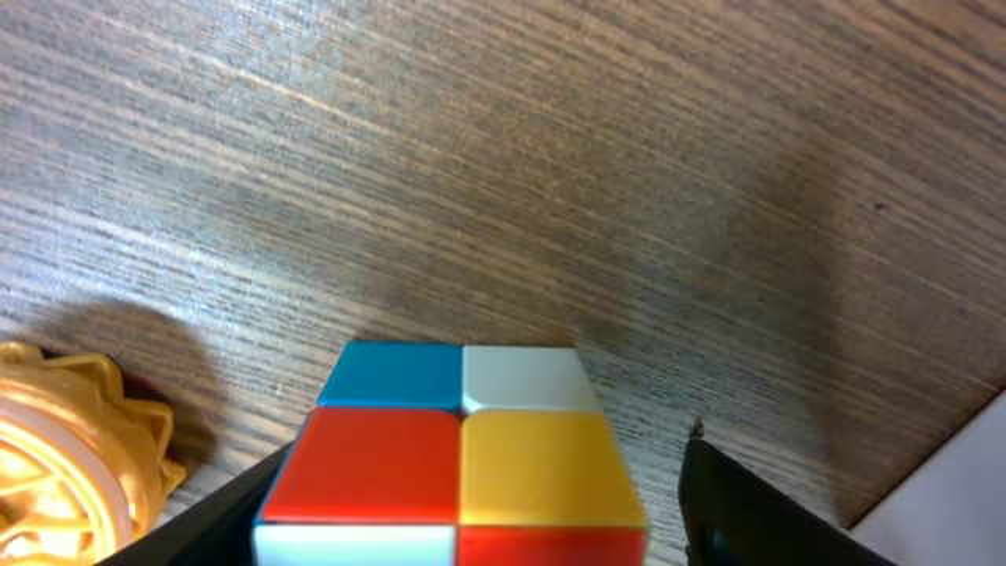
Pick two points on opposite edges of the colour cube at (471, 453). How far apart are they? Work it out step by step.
Actual span ≈ 4.8 cm
Edges: (290, 453), (616, 453)
Apparent span = 616 - 290 = 326 px
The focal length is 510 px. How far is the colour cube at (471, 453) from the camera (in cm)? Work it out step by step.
Depth = focal length · actual span / apparent span = 510 · 4.8 / 326 = 7.5 cm
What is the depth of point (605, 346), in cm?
11.0
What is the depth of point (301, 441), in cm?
7.5
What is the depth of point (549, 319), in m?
0.11
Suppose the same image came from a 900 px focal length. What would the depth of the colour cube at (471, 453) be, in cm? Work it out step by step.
Depth = focal length · actual span / apparent span = 900 · 4.8 / 326 = 13.3 cm
